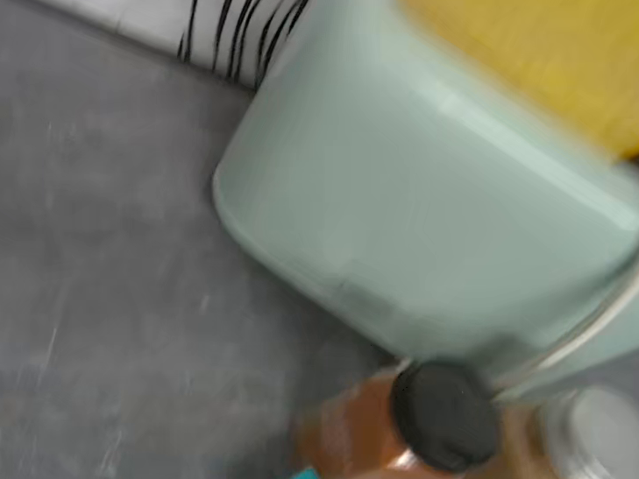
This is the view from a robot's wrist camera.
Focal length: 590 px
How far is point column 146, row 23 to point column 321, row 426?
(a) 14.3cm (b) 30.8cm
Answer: b
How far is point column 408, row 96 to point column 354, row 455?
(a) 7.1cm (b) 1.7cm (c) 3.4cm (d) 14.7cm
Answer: d
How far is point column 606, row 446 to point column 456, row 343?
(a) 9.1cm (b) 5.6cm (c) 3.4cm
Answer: a
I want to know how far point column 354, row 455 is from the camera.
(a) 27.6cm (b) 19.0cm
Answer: a
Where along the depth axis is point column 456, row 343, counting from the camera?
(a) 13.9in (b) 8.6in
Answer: a
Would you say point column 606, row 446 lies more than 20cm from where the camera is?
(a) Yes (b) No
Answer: a
